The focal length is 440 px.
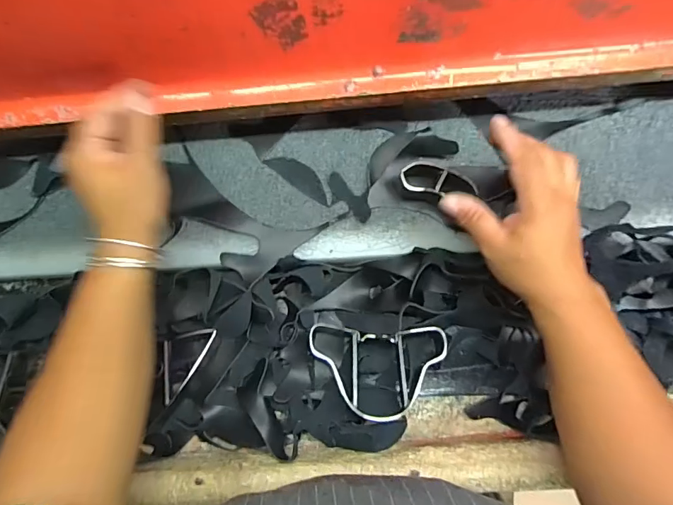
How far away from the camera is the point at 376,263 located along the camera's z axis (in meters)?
0.475

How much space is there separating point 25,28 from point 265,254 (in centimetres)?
27.4

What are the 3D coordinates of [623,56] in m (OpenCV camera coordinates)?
(0.253, -0.175, 0.441)

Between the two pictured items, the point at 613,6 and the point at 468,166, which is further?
the point at 468,166

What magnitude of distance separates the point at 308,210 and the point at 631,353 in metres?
0.297

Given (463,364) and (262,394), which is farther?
(463,364)

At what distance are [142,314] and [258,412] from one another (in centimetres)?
15.9

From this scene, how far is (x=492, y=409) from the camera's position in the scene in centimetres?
45.8

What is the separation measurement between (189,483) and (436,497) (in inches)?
9.52

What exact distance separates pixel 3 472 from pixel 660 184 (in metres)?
0.632

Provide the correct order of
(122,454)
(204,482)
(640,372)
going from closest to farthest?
(122,454)
(640,372)
(204,482)

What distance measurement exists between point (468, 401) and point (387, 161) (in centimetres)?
26.0

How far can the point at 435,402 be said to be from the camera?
45.9 centimetres

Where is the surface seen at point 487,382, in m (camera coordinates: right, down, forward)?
(0.147, 0.130, 0.456)

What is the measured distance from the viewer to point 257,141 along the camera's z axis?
0.479m

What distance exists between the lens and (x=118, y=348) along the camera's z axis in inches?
11.82

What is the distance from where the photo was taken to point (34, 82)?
369mm

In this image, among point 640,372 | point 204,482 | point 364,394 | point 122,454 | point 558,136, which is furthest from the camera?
point 558,136

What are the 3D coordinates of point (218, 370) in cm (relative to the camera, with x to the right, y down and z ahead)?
(-12.8, 12.7, 45.9)

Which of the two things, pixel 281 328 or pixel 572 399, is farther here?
pixel 281 328

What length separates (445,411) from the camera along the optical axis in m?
0.457

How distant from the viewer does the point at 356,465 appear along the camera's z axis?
41.1 centimetres

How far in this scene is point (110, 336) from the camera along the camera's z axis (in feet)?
0.979
